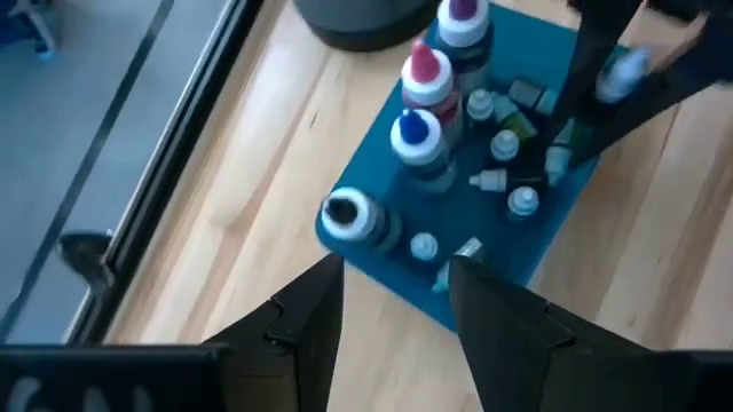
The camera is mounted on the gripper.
### Would you say the white cap at <505, 142> is wider than 3.2 centimeters?
no

### Which one is farther, camera-wise: the teal tray or the white cap at <505, 142>?
Depth comparison of the teal tray and the white cap at <505, 142>: the farther is the teal tray.

